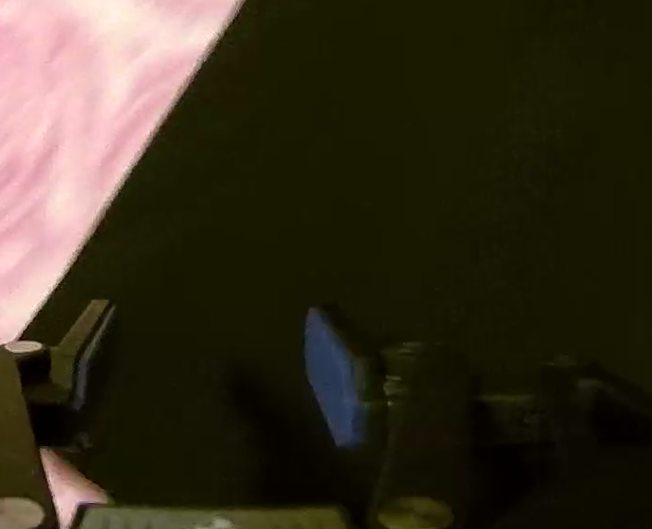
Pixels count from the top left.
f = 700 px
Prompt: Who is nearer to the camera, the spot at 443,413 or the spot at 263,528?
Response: spot at 263,528

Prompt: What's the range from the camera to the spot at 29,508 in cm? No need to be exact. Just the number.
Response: 6

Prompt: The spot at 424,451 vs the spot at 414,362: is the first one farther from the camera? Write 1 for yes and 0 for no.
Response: 0

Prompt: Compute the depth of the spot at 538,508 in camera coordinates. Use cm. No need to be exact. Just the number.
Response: 7

